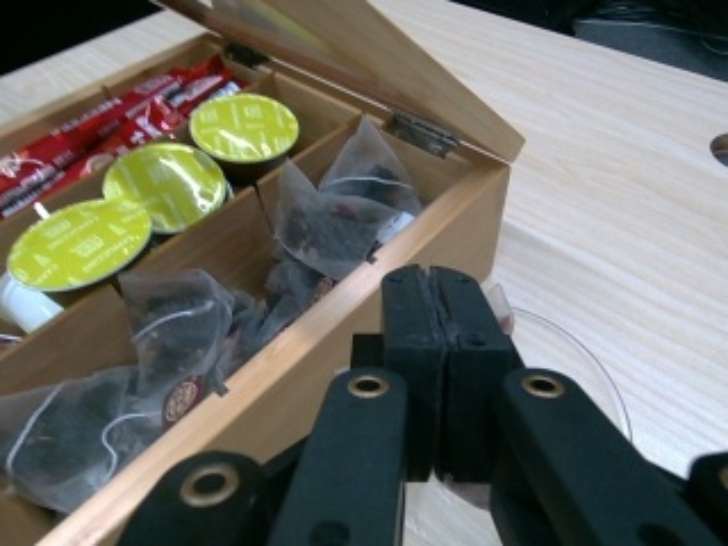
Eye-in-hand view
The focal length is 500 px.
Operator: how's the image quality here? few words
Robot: Well lit, slightly soft and grainy
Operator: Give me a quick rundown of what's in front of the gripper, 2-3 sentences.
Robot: An open wooden box with compartments sits on a light wood-grain table. It holds mesh tea bags with strings, pods with shiny yellow-green lids, and red stick packets. The black gripper is in the foreground with its fingers together, partly hiding a clear round item on the table.
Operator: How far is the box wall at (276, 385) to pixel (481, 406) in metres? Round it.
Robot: Best guess: 0.10 m.
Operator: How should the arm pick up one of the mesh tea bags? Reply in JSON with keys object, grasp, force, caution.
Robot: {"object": "mesh tea bag", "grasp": "open the fingers, come in from above and pinch the upper part of one bag", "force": "light", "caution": "avoid snagging the strings of neighbouring bags or hitting the compartment walls"}
